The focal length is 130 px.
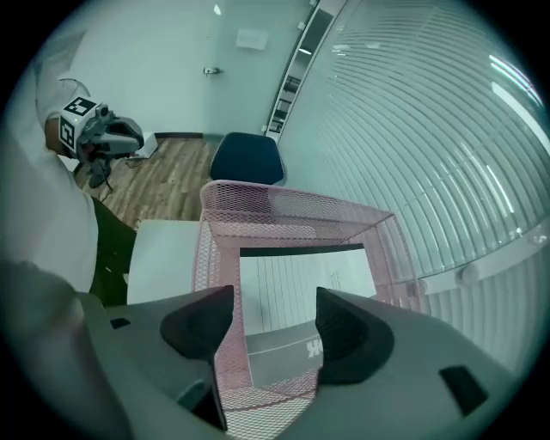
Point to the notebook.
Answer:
(301, 288)

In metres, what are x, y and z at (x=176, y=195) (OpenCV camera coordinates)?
(-1.169, -0.284, 1.311)

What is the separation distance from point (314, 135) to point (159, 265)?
92.3 centimetres

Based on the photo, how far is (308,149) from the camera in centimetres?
59.4

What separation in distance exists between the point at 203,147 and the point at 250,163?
1.78m

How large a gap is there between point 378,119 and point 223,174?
70.1 centimetres

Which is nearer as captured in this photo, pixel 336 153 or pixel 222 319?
pixel 222 319

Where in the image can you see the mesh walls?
(284, 202)

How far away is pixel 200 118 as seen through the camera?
1.58 metres

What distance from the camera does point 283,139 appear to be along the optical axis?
0.93 metres

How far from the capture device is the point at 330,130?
444 mm

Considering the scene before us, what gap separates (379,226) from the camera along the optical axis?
0.27 metres

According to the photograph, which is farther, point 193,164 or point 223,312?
point 193,164

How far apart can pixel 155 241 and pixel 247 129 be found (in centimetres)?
195.0

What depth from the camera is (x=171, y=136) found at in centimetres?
175.9

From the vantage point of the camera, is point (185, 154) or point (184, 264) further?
point (185, 154)

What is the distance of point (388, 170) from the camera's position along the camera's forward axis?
0.25 m

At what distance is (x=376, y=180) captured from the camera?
0.929 feet

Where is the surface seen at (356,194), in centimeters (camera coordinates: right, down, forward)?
(24.4, -7.5, 34.9)
